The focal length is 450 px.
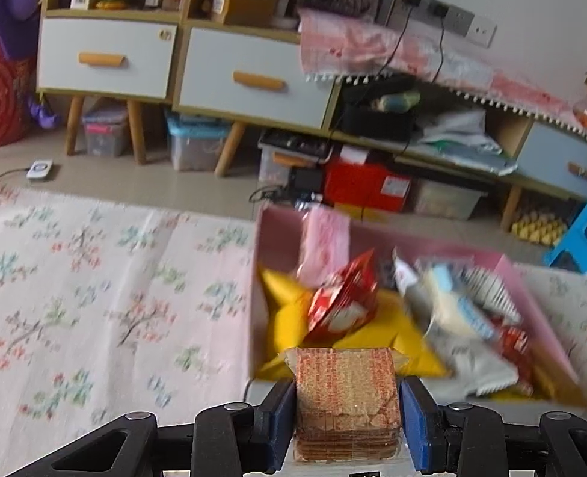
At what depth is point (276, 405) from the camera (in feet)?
0.361

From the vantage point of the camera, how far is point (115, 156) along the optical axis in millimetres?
1171

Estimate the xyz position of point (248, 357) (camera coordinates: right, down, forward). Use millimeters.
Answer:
(-26, 66, 245)

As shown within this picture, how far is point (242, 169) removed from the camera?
48.60 inches

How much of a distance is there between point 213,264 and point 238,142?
2.677 ft

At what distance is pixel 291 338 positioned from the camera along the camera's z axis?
265 millimetres

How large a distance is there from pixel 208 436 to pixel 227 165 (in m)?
1.137

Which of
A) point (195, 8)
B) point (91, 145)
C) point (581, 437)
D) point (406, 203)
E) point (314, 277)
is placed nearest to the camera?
point (581, 437)

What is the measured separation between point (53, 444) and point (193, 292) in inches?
6.64

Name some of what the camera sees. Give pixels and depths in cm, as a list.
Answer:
- floral cloth (51, 297): 31.6 cm
- pink box (540, 326): 34.0 cm

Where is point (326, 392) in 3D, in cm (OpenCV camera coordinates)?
(0.9, 4.6, 12.8)

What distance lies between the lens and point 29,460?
0.207 m

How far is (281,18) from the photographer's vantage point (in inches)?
41.56

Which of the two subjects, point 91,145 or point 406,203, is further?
point 406,203

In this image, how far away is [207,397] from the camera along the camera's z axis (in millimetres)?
275

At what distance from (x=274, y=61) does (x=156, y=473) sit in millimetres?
1028

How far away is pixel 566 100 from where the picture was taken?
1.256 metres

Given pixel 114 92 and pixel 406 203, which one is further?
pixel 406 203
